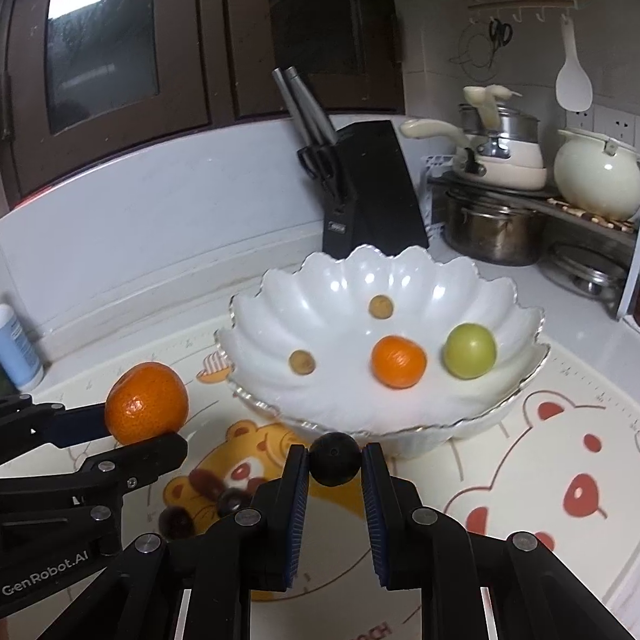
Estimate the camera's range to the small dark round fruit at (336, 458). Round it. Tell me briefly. Depth: 0.12 metres.
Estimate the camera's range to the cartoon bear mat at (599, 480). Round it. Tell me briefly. Depth: 0.19 metres.
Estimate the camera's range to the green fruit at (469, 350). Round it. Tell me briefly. Depth: 0.26 metres.
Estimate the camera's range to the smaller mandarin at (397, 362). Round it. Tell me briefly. Depth: 0.26 metres.
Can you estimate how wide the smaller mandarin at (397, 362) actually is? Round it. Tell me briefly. About 0.05 metres, judging by the image.
